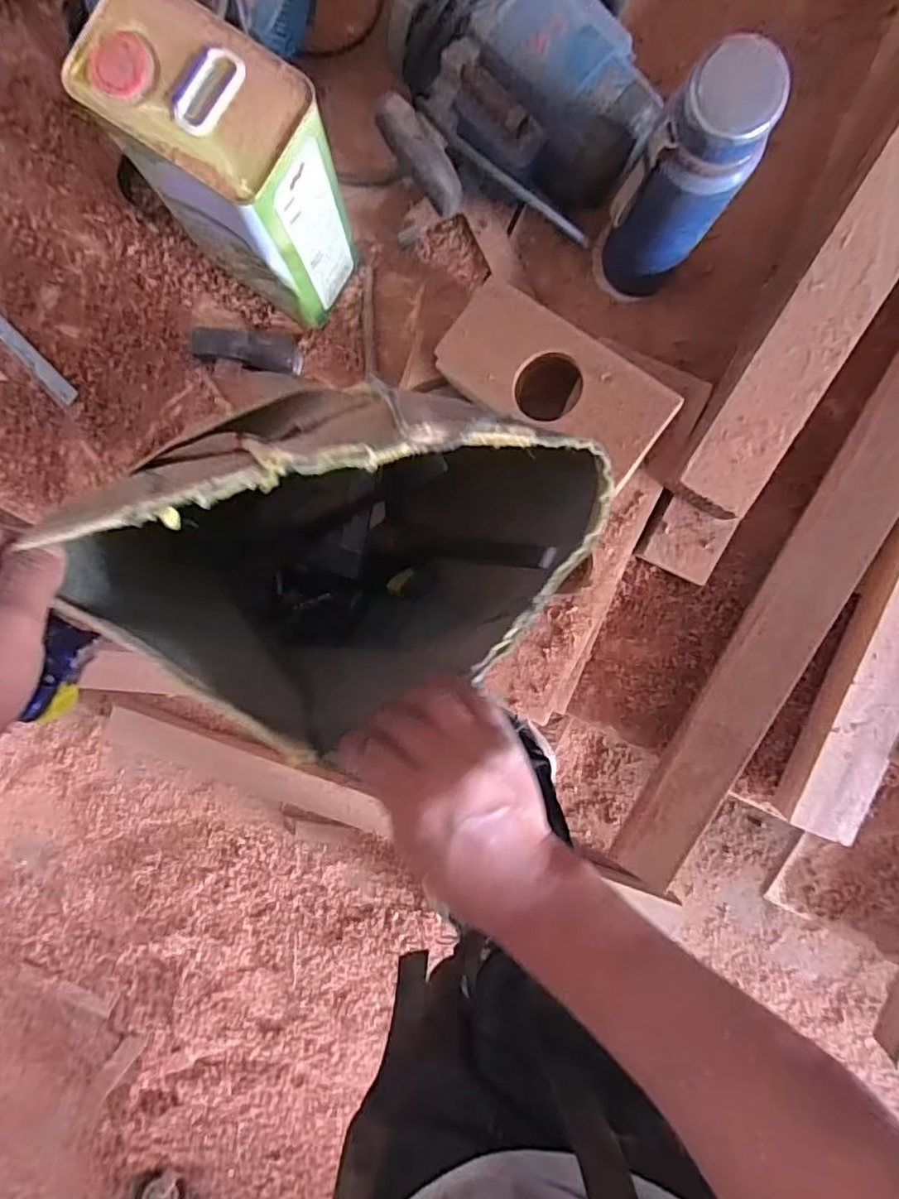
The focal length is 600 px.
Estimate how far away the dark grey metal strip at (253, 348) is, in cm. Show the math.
Edges: (189, 344), (303, 355)
Actual size ≈ 13.4 cm
Size in the image = sqrt((303 - 189)^2 + (355 - 344)^2) = 115 px
Distance from the camera = focal length * actual size / size in the image = 600 * 13.4 / 115 = 69.9 cm
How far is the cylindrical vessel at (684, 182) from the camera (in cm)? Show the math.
Edges: (765, 37), (623, 296)
Actual size ≈ 26.0 cm
Size in the image = sqrt((765 - 623)^2 + (296 - 37)^2) = 295 px
Distance from the camera = focal length * actual size / size in the image = 600 * 26.0 / 295 = 52.9 cm
